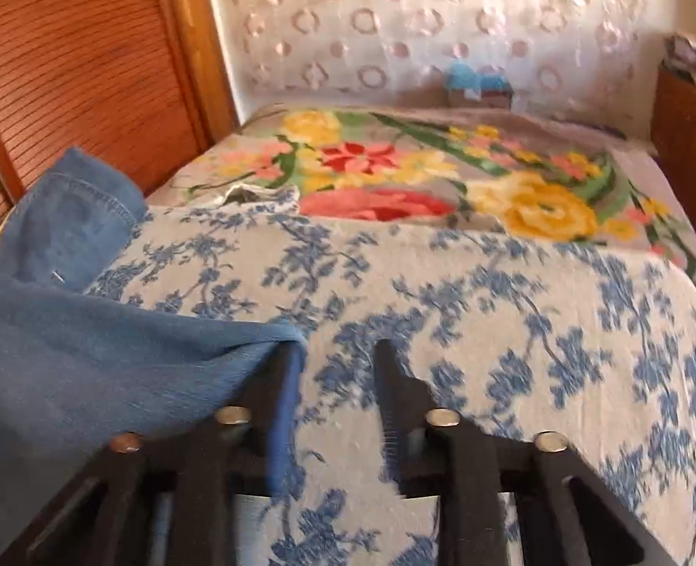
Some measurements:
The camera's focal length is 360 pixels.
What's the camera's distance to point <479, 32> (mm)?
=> Around 1341 mm.
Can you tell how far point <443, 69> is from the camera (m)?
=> Around 1.529 m.
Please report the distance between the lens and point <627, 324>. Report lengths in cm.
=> Around 17.8 cm.
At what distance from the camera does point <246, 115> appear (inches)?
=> Around 80.4 in.
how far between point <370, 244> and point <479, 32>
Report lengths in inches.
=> Around 67.4 in.
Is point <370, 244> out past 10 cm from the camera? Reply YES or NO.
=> YES.
